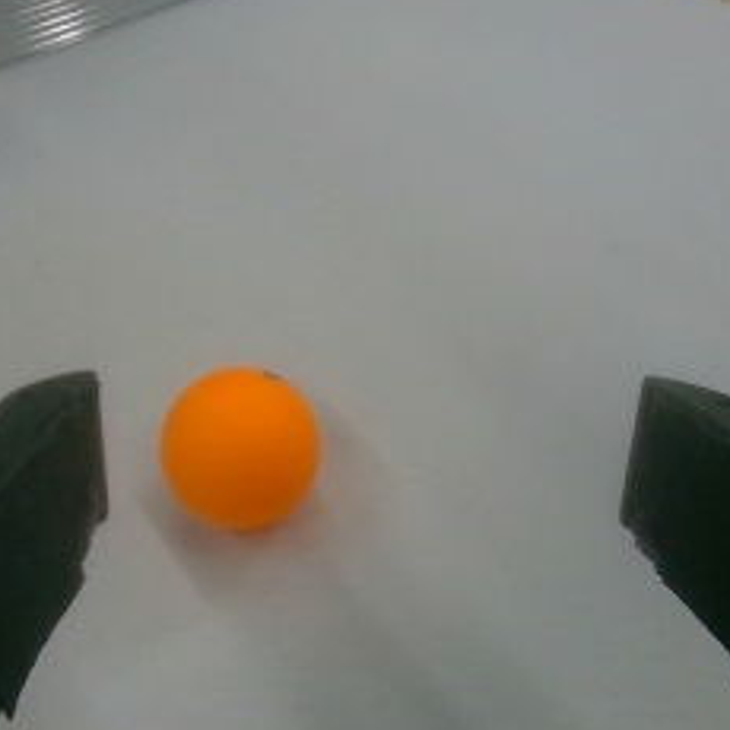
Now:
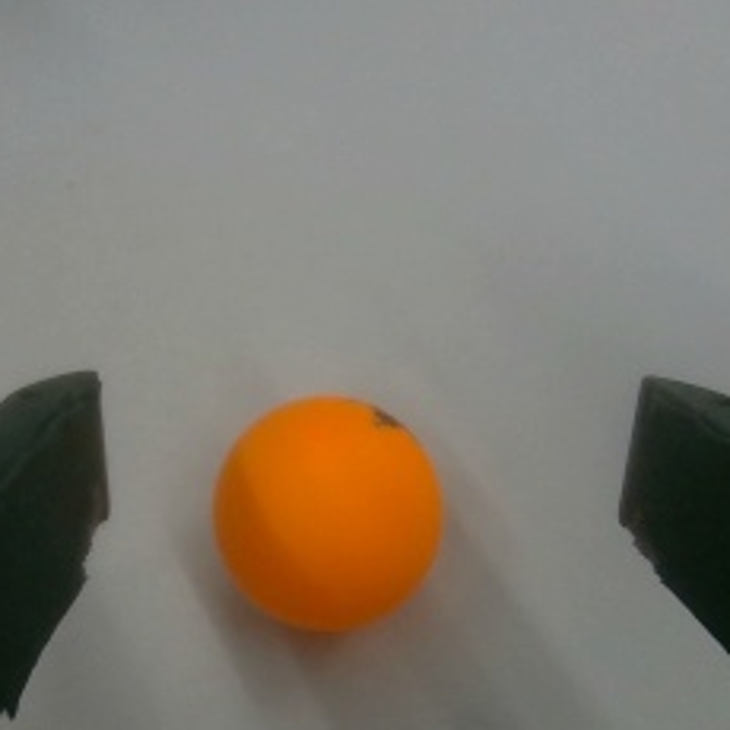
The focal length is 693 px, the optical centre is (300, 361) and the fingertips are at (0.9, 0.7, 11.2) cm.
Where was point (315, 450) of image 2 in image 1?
[235, 404]
